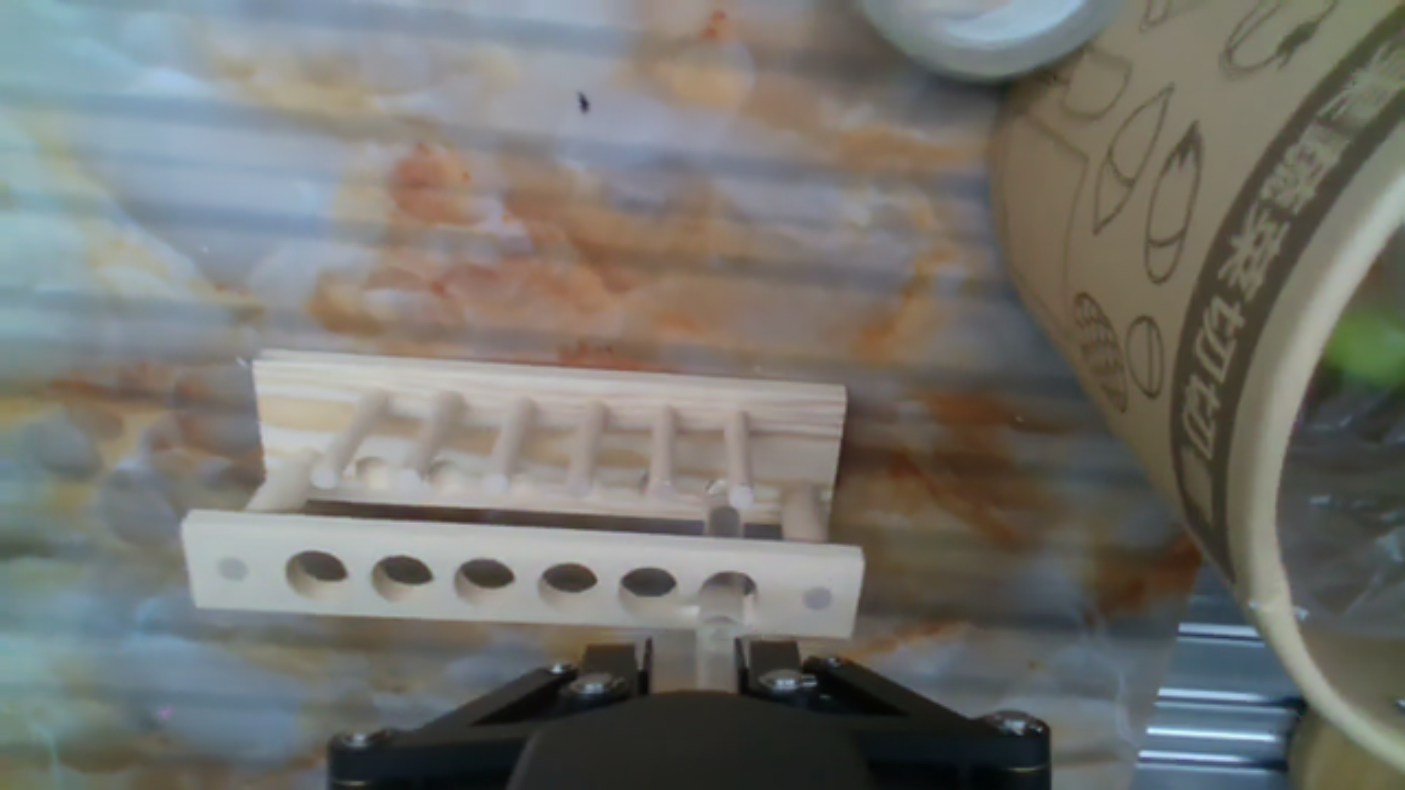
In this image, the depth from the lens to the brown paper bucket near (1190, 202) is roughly 8.7 inches.
